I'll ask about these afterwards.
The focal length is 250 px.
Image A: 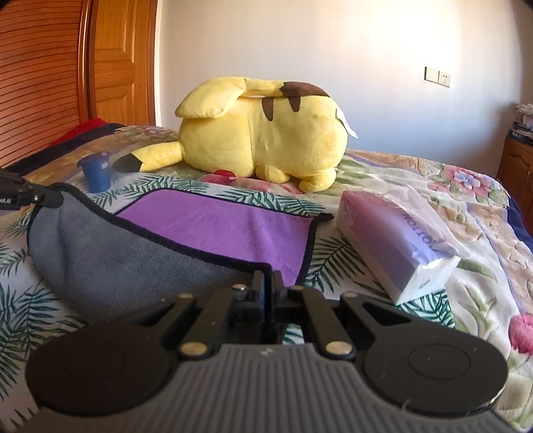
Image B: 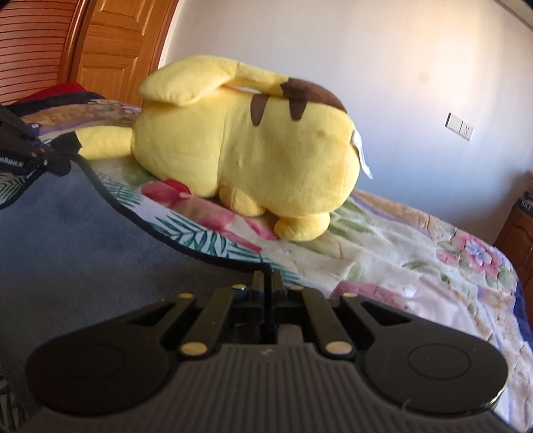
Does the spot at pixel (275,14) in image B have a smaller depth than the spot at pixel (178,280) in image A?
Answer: no
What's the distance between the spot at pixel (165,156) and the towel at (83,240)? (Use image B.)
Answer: about 19.8 centimeters
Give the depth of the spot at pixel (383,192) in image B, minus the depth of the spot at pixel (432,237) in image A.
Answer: 101.5 centimeters
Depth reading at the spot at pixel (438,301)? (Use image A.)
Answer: about 21.1 centimeters
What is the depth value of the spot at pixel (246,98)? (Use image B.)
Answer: about 33.6 centimeters
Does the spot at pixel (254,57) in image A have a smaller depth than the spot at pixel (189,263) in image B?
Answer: no
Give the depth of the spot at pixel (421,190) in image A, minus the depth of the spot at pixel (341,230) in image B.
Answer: 13.0 centimeters
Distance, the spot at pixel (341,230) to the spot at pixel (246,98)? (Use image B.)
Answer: about 25.4 centimeters
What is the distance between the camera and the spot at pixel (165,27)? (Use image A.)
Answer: about 128.9 centimeters
